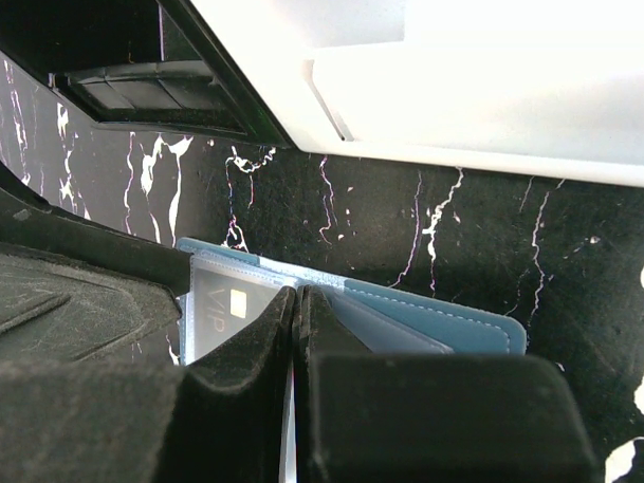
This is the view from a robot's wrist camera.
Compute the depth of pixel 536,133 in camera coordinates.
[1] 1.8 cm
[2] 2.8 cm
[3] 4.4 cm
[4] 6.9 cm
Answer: 4
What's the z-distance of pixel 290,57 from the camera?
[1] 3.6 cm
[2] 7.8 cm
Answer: 2
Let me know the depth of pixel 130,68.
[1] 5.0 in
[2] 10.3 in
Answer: 1
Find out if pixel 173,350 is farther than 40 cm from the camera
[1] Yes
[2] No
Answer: 2
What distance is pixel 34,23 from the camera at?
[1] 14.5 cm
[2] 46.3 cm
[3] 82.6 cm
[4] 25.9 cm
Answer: 1
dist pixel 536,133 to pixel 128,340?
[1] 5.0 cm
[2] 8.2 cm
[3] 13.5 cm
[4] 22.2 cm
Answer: 3
